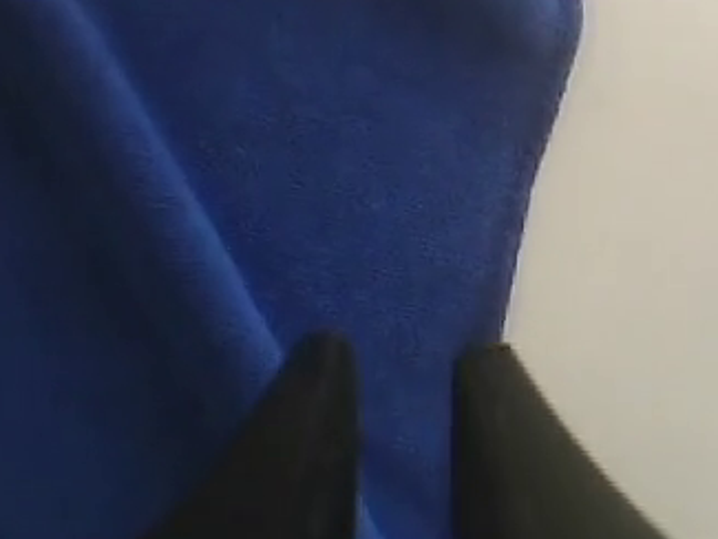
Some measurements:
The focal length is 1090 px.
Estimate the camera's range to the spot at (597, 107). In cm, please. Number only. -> 25.4
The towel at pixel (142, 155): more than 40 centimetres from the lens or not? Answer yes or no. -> No
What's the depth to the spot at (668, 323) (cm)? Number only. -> 25.6
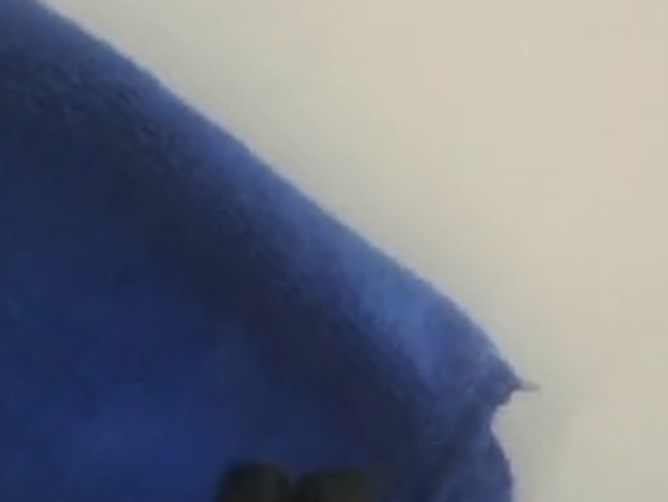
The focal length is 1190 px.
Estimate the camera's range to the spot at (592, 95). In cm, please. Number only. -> 15.9
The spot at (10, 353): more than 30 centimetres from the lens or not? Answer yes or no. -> No
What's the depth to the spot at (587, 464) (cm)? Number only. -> 15.8
